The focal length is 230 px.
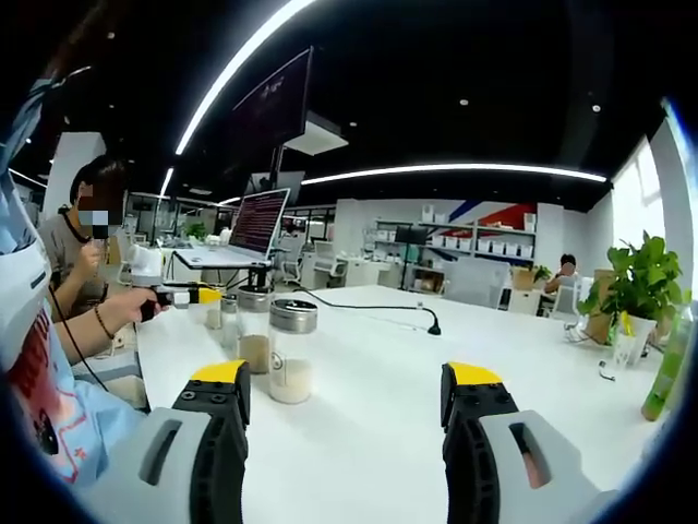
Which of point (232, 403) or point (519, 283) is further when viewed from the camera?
point (519, 283)

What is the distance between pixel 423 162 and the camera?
3.69m

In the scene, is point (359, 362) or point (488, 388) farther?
point (359, 362)

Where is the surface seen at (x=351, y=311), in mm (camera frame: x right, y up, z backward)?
(14, -157, -702)

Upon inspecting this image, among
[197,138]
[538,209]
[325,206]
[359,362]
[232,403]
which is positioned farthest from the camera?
[325,206]

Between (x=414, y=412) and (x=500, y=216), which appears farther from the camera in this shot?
(x=500, y=216)

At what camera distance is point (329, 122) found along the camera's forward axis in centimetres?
269.9

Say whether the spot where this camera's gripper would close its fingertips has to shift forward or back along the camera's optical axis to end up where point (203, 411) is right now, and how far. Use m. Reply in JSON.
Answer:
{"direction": "back", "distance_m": 0.072}

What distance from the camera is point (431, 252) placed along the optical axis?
5.25 m

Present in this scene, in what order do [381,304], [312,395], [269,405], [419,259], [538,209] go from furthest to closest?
[419,259] → [538,209] → [381,304] → [312,395] → [269,405]

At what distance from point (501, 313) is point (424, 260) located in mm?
4648

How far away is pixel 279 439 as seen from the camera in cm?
16.6

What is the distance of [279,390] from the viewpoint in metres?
0.22

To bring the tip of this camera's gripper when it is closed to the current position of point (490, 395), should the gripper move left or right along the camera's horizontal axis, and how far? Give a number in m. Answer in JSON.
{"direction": "right", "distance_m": 0.046}

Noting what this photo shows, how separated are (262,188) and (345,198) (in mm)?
4255

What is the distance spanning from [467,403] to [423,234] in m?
4.16

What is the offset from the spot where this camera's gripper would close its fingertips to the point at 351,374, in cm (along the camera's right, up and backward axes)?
(-0.4, -12.0, -19.5)

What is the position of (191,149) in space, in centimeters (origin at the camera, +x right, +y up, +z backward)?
(-296.1, 213.3, -323.9)

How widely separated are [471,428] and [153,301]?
458 mm

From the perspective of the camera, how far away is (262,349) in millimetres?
272

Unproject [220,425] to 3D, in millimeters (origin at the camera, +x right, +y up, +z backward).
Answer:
(-41, -53, -52)

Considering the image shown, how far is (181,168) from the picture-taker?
3934 mm

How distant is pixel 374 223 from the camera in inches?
220.42

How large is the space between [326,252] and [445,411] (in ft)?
13.02

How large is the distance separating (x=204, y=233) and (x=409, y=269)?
13.876ft

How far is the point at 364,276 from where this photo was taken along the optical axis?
3756 millimetres

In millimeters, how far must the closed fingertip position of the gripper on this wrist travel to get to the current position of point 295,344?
119
